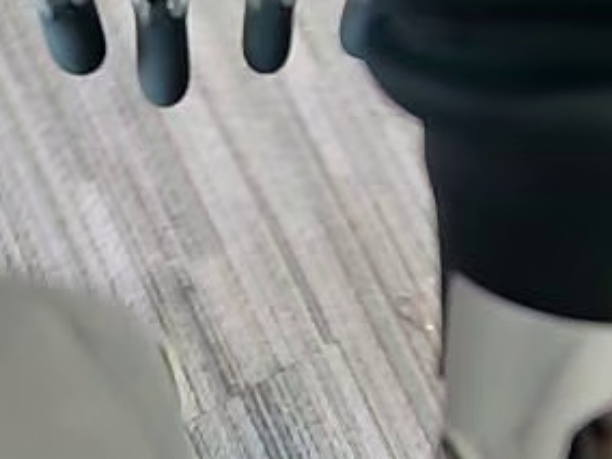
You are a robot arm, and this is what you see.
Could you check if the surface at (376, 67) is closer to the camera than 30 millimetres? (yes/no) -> no
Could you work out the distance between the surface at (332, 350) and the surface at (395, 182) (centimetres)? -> 17.0 centimetres
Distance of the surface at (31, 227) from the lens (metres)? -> 0.466 metres
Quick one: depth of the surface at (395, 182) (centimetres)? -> 61.6 centimetres
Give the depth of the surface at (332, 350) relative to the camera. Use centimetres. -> 55.0 centimetres
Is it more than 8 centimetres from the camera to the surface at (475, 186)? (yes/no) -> no
